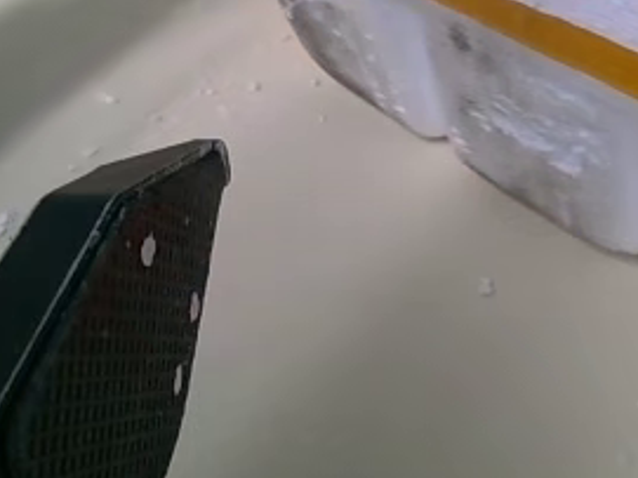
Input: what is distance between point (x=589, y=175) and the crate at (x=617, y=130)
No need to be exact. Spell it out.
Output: three centimetres
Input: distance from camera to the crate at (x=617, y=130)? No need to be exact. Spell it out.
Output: twenty-two centimetres
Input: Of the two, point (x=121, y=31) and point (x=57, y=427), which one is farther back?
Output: point (x=121, y=31)
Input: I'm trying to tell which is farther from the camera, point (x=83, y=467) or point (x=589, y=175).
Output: point (x=589, y=175)
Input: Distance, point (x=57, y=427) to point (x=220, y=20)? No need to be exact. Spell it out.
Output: thirty-four centimetres
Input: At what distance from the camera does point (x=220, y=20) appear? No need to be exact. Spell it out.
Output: thirty-nine centimetres
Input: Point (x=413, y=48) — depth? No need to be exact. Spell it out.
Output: twenty-seven centimetres
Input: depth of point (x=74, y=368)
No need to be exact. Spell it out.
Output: seven centimetres
